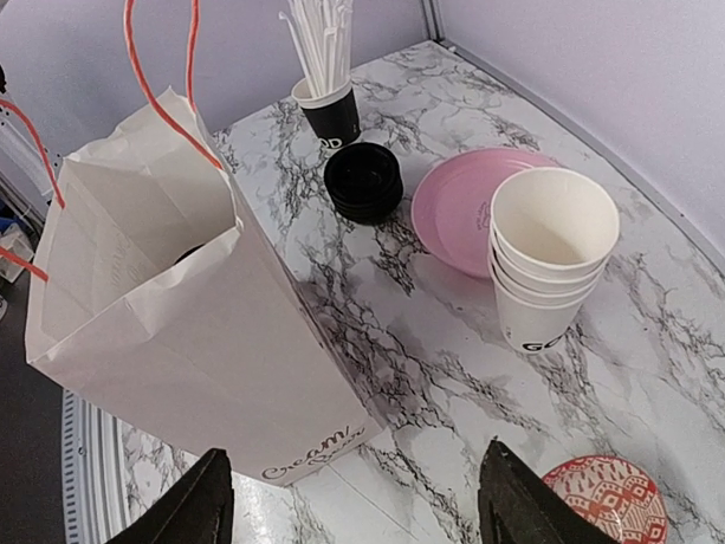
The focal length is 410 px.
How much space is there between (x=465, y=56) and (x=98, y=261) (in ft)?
2.424

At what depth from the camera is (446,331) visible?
1.286ft

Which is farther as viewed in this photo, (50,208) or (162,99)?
(162,99)

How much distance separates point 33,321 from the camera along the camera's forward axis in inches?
5.80

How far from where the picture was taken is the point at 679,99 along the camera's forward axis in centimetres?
32.6

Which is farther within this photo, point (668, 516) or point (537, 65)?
point (537, 65)

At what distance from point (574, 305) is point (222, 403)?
0.239m

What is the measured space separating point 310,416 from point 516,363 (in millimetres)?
200

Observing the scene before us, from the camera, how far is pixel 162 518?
0.200ft

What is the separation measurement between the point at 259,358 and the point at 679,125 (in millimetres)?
482

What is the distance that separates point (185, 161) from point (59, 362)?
221 mm

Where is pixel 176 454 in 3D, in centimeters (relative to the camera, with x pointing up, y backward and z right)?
(-19.8, -37.9, -19.9)

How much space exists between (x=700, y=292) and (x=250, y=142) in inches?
28.30

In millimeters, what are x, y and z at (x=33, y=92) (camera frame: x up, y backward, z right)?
(358, -577, -659)

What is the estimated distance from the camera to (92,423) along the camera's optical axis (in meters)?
0.428

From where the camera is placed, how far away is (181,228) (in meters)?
0.349

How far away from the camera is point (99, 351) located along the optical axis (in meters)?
0.138

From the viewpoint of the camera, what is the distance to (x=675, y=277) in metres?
0.348

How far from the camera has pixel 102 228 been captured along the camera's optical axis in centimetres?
27.4

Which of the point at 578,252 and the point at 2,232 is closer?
the point at 578,252

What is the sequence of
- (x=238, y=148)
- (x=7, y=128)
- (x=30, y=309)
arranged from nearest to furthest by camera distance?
(x=30, y=309) < (x=7, y=128) < (x=238, y=148)

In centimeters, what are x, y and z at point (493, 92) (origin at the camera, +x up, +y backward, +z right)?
(29.2, -60.3, 21.7)

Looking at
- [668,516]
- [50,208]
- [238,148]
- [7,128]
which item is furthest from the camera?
[238,148]
